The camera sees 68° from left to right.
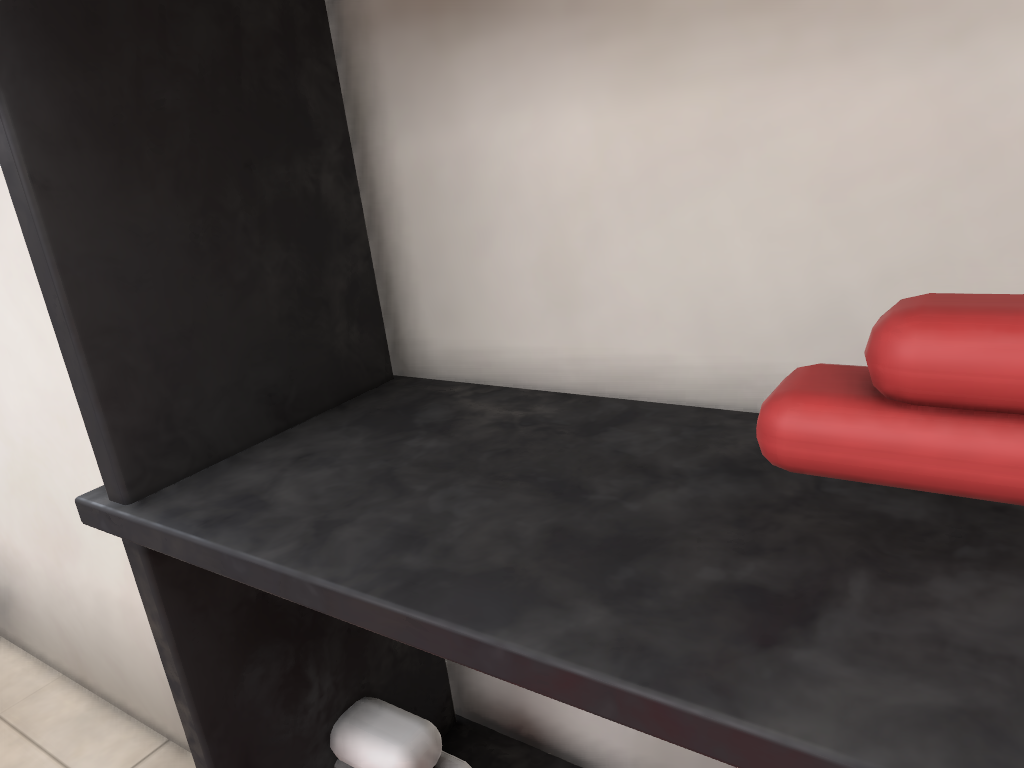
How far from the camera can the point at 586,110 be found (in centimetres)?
60.6

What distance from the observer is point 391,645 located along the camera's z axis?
833mm

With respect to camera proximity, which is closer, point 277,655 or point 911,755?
point 911,755

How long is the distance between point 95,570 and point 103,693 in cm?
40.7

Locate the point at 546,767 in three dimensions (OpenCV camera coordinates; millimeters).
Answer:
(39, 432, 861)

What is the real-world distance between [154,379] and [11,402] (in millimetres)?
1117

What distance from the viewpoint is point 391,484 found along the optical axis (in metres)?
0.55

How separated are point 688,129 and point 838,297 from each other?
0.16 metres

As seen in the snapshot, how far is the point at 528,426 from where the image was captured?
0.63 m

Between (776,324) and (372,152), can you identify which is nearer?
(776,324)

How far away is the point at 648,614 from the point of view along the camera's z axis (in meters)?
0.37

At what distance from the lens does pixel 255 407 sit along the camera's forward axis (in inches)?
26.11

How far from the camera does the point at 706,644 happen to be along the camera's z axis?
13.71 inches

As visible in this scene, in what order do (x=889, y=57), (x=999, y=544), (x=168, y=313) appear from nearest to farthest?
(x=999, y=544) → (x=889, y=57) → (x=168, y=313)

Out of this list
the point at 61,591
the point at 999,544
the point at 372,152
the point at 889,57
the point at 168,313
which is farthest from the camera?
the point at 61,591

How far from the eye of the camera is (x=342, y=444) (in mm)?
641

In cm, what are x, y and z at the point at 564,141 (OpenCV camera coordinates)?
(4.3, -19.9, 62.6)

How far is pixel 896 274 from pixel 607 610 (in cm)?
31.5

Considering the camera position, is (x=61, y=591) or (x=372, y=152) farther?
(x=61, y=591)

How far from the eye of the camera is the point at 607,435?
1.935ft

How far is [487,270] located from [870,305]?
13.05 inches

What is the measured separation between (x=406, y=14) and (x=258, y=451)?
402 mm

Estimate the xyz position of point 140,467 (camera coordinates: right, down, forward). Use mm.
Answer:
(-283, 64, 582)
